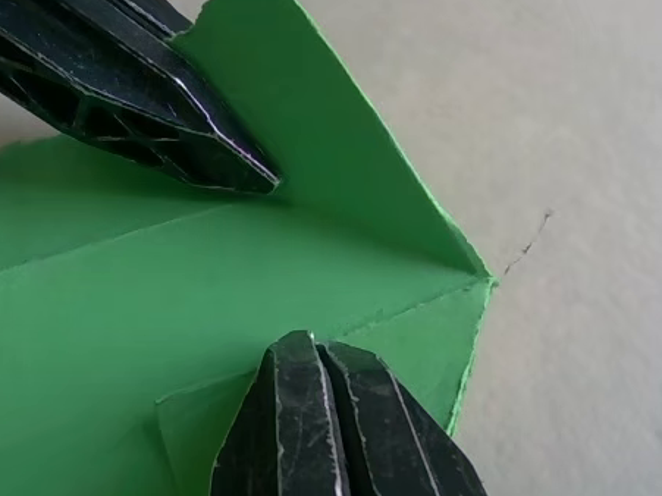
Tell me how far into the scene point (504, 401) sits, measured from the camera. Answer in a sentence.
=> The camera is 0.102 meters from point (504, 401).
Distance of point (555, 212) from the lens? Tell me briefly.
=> Around 0.125 meters.
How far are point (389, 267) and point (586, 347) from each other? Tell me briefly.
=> About 0.039 meters apart.
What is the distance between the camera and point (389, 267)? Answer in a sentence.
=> Point (389, 267) sits about 0.118 meters away.
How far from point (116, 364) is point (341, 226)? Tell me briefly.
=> Around 0.053 meters, point to point.
